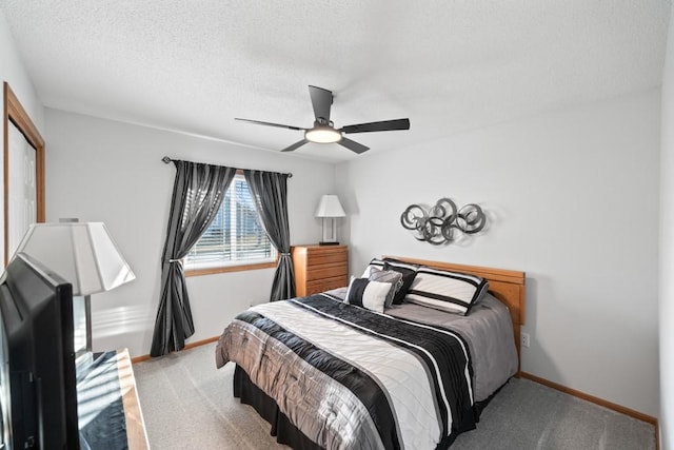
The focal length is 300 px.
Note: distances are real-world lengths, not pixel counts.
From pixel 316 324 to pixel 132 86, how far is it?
7.39 ft

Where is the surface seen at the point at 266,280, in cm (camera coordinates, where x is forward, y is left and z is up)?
(416, 96, -76)

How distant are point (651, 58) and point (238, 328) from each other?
3305 millimetres

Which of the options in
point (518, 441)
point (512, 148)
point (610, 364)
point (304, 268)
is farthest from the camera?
point (304, 268)

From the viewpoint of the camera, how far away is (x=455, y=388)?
194 centimetres

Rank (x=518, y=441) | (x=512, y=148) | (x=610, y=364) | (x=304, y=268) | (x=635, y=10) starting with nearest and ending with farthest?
1. (x=635, y=10)
2. (x=518, y=441)
3. (x=610, y=364)
4. (x=512, y=148)
5. (x=304, y=268)

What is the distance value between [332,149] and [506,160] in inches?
79.3

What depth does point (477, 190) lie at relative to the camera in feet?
10.5

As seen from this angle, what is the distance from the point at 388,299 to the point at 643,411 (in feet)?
6.62

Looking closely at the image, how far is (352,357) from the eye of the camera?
1845mm

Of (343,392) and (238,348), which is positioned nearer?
(343,392)

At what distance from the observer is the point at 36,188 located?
248 cm

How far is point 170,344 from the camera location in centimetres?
327

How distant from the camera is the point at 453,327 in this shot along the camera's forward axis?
2.33m

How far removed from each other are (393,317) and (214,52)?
2.30 m

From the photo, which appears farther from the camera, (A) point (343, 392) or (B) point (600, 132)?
(B) point (600, 132)

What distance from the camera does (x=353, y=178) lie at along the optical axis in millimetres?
4586

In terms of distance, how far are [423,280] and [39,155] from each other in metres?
3.58

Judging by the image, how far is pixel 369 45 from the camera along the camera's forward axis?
5.61 ft

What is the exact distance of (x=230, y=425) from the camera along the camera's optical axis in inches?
86.5

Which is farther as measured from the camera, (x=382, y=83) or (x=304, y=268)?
(x=304, y=268)

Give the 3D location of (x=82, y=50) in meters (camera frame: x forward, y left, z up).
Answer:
(1.78, 1.48, 1.02)

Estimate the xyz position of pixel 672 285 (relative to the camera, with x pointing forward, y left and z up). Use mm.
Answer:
(1354, -1490, -267)
